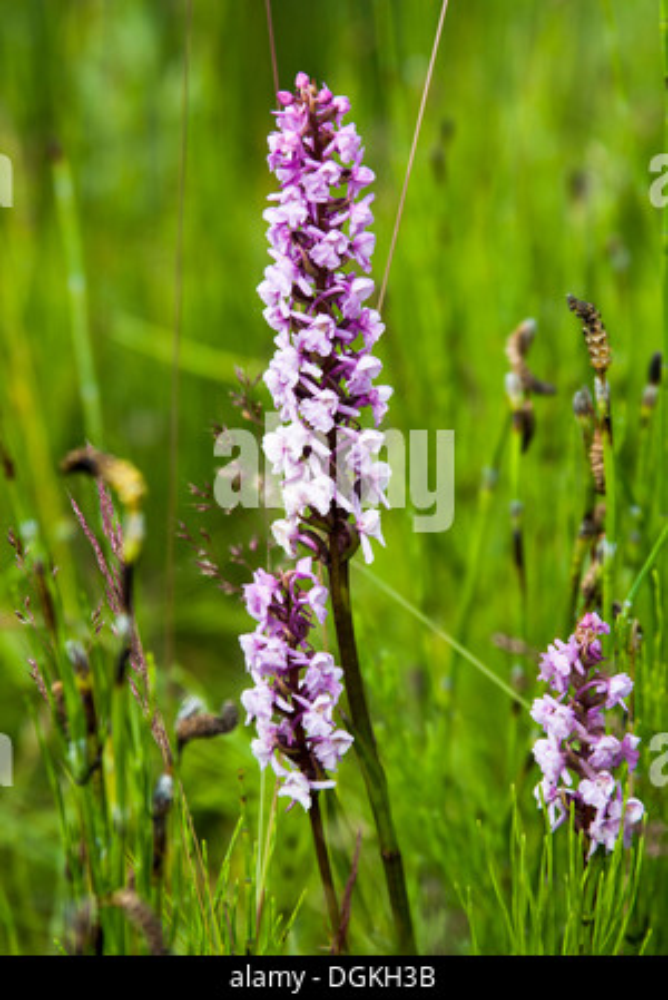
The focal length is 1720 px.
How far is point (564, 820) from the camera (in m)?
0.45
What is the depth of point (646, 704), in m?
0.51
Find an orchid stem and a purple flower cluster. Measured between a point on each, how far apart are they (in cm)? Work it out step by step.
Orchid stem: pixel (370, 747), depth ~ 44.7 cm
Purple flower cluster: pixel (321, 324), depth ~ 41.1 cm
Gap across the image ~ 10.7 cm
Depth gap = 44.7 - 41.1 = 3.6 cm
Straight-line distance = sqrt(gap across the image**2 + depth gap**2) = sqrt(10.7**2 + 3.6**2) = 11.3 cm
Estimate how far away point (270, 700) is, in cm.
42.2
